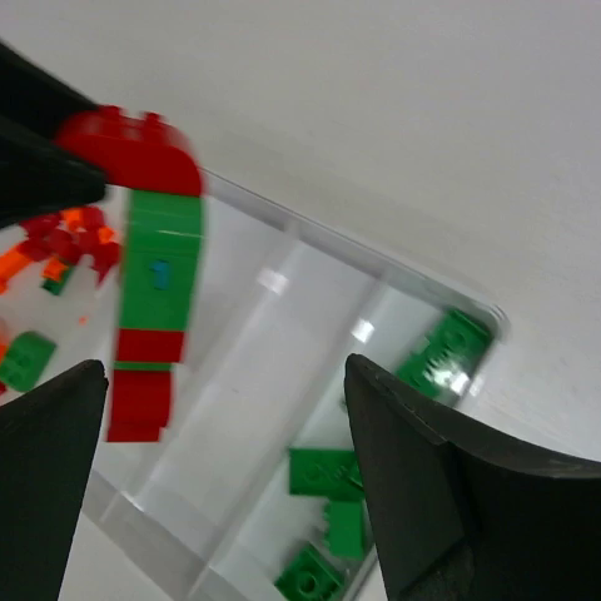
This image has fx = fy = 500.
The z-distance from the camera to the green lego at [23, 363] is 42.0 cm.
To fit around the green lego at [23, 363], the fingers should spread 3.4 cm.
